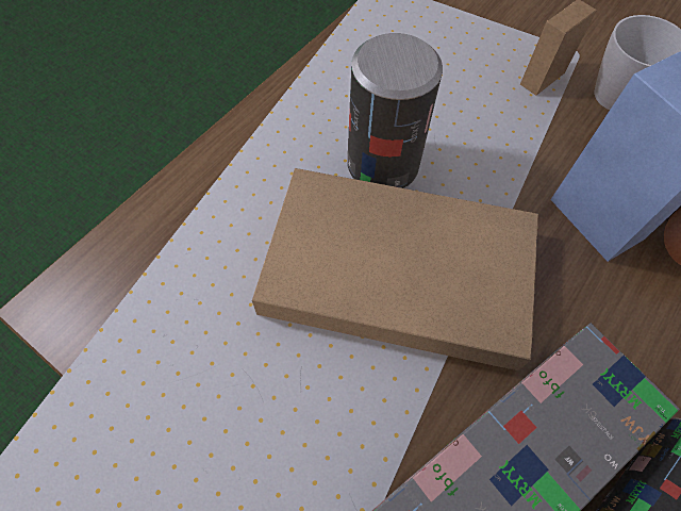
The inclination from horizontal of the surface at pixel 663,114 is 90 deg.
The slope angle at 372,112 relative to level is 90 deg.
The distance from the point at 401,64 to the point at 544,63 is 7.8 in.
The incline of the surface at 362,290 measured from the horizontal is 0 deg.
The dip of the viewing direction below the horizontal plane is 62 deg.
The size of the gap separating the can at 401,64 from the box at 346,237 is 0.3 in.
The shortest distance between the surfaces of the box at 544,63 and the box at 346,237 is 6.4 in.
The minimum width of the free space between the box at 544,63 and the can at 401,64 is 5.7 in.
